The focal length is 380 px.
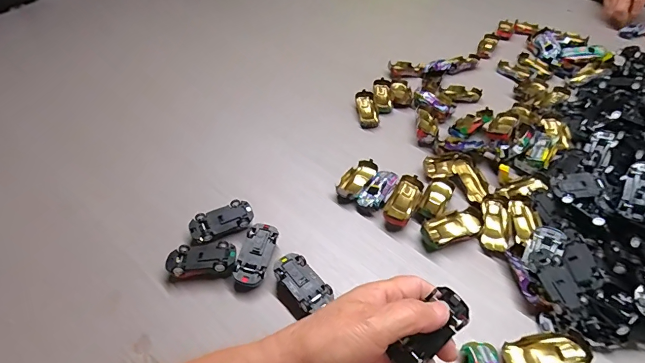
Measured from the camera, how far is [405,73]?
0.62 metres

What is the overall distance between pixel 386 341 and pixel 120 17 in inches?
43.05

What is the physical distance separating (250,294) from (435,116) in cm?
34.7

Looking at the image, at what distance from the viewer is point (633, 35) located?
2.381 feet

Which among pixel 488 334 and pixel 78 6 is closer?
pixel 488 334

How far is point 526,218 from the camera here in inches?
16.29

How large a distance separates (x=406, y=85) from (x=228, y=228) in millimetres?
368

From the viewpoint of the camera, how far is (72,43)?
0.94 meters

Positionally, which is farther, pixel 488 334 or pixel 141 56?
pixel 141 56

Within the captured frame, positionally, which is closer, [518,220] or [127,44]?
[518,220]

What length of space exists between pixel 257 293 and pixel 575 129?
1.502 ft

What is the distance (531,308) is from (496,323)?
0.118 feet

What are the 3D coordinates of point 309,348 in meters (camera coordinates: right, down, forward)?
(-0.007, 0.100, 0.226)

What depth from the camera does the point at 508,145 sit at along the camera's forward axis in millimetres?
461

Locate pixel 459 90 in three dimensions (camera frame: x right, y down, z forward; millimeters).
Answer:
(210, -141, 583)

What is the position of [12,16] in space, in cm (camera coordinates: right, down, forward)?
(-65.1, -34.7, 79.6)

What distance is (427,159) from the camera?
0.46 meters

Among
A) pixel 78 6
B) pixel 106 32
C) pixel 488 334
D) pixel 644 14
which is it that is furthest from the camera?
pixel 106 32

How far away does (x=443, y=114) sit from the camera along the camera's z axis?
20.73 inches

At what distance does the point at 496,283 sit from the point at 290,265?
0.658 ft

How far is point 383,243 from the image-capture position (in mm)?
399

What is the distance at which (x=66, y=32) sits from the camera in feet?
2.94

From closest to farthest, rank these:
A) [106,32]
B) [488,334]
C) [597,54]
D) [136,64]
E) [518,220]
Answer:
[488,334] < [518,220] < [597,54] < [106,32] < [136,64]
